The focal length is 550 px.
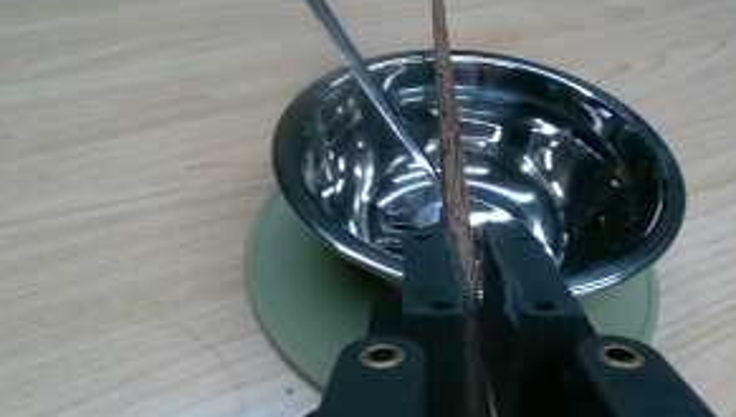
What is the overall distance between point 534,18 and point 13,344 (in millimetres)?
359

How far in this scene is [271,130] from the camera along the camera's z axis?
27.5 cm

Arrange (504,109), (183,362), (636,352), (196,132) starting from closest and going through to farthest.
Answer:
(636,352)
(183,362)
(504,109)
(196,132)

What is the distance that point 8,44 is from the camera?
1.052 ft

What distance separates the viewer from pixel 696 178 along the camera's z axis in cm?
25.8

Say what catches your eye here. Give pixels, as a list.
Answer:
- slim wooden chopstick (448, 127)

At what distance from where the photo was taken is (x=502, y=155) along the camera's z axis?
226 millimetres

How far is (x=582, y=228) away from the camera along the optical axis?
19.8cm

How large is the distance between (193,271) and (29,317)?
0.053m

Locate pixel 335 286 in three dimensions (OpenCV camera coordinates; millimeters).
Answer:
(-11, 28, 197)

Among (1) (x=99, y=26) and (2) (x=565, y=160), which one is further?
(1) (x=99, y=26)

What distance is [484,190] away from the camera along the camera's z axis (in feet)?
0.734

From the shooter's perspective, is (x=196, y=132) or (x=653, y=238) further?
(x=196, y=132)

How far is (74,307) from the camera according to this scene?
19.3 cm

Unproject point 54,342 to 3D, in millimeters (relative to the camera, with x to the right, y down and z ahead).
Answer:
(-101, 44, 182)

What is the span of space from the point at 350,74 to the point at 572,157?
0.306ft

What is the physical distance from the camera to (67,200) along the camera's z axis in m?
0.231

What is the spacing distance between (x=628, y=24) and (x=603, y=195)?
257 mm
